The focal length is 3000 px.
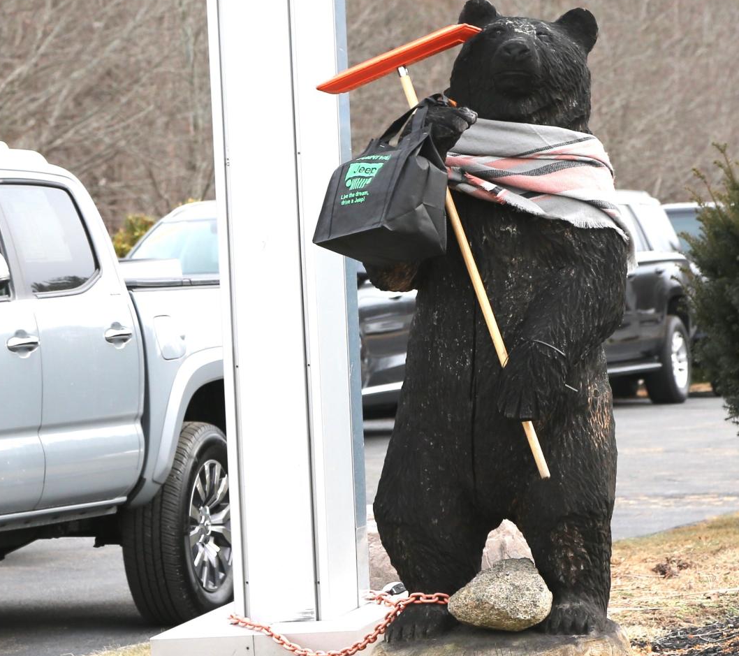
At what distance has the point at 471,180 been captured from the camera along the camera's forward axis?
29.4 feet

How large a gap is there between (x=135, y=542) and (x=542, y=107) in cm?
503

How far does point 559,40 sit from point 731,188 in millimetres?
8556

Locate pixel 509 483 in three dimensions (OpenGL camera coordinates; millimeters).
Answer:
(416, -461, -8930)

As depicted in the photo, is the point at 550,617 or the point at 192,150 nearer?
the point at 550,617

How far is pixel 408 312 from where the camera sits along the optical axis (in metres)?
26.2

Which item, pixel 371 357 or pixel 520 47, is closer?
pixel 520 47

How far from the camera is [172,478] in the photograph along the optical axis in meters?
13.7

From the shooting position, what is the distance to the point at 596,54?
65.3 m

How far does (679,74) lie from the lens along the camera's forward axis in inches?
2737

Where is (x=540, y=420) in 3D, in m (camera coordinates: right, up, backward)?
(0.50, -0.27, -8.68)

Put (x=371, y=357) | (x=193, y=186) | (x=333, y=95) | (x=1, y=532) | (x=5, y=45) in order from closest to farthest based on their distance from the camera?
(x=333, y=95)
(x=1, y=532)
(x=371, y=357)
(x=5, y=45)
(x=193, y=186)

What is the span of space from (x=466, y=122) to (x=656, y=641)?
3.18 metres

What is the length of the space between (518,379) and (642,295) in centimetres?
2542

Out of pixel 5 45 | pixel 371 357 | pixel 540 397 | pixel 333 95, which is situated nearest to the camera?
pixel 540 397

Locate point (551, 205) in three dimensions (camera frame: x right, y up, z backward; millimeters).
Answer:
(539, 364, -8903)

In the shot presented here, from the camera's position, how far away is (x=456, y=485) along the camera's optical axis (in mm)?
8993

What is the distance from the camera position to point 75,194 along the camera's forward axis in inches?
547

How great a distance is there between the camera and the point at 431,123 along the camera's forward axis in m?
8.59

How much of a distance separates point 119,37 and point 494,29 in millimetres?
33832

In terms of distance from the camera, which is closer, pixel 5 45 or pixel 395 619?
pixel 395 619

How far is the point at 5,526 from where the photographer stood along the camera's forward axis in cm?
1220

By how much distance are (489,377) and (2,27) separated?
3104 centimetres
